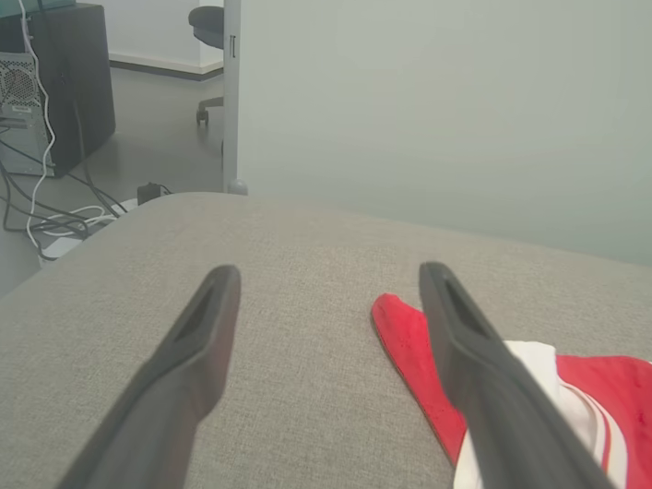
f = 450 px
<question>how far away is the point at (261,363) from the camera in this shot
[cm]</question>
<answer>30.0</answer>
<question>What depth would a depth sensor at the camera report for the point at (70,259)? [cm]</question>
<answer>41.4</answer>
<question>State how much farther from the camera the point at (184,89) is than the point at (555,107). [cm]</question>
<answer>200.1</answer>
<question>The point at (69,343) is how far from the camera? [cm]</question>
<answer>31.0</answer>
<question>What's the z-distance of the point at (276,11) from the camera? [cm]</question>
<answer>74.0</answer>
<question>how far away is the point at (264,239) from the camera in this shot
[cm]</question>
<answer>45.2</answer>
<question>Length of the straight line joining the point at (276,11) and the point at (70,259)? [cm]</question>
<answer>53.3</answer>
